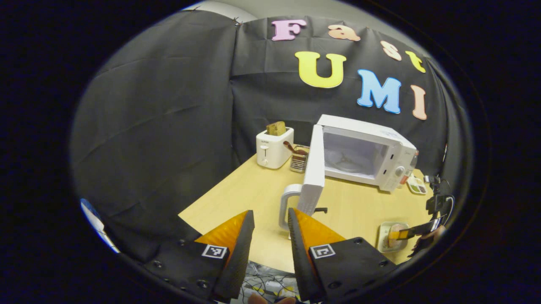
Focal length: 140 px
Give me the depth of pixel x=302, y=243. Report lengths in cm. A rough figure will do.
It's roughly 8cm from the lens.
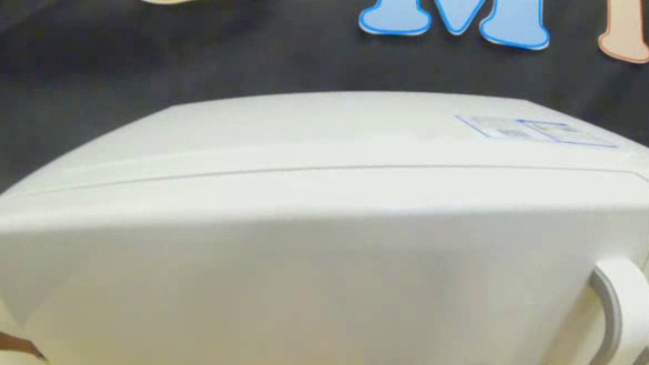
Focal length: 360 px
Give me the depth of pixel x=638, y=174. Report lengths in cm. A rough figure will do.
It's roughly 11cm from the lens.
